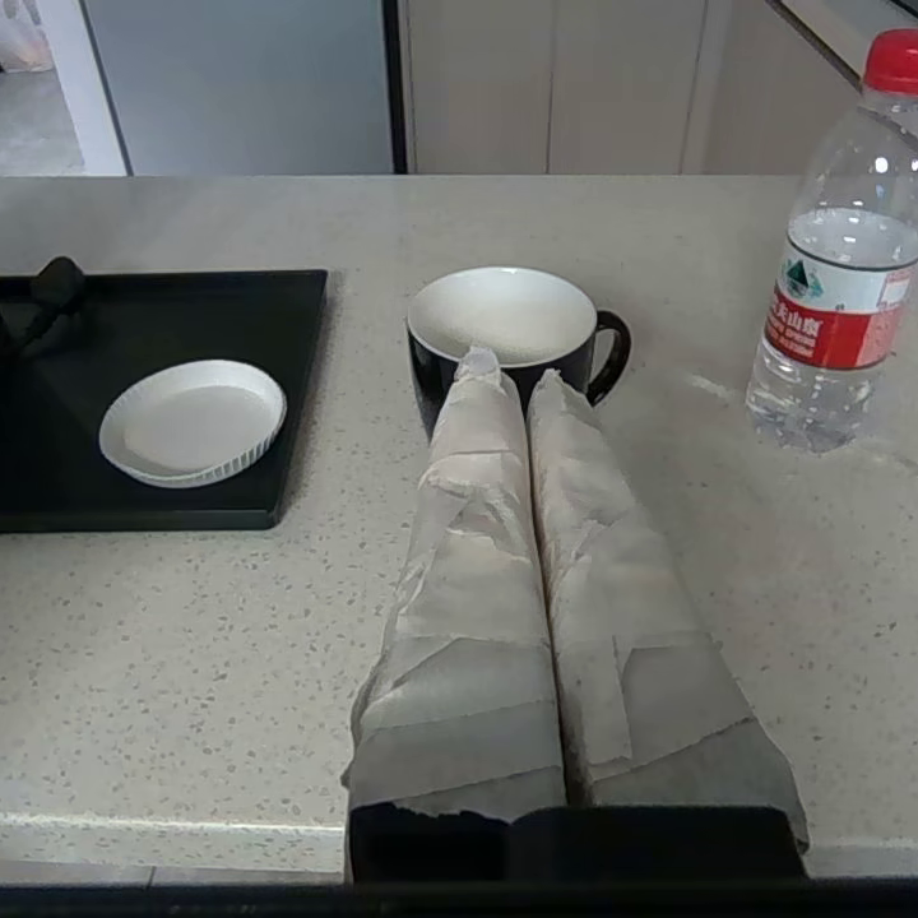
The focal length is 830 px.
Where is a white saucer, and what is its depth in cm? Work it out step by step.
Position in the image: (191, 422)
Edge pixels: (99, 448), (287, 401)
Apparent span = sqrt((287 - 99)^2 + (448 - 401)^2) = 194 px
Physical span ≈ 10.5 cm
Distance from the camera = focal length * physical span / apparent span = 830 * 10.5 / 194 = 44.9 cm
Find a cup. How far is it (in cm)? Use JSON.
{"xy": [514, 327], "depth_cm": 45.3}
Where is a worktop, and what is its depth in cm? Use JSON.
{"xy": [908, 613], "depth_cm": 37.3}
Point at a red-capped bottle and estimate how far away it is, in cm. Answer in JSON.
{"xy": [837, 241], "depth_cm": 38.2}
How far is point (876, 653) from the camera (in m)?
0.359
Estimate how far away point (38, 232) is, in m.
0.652
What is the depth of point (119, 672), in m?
0.358
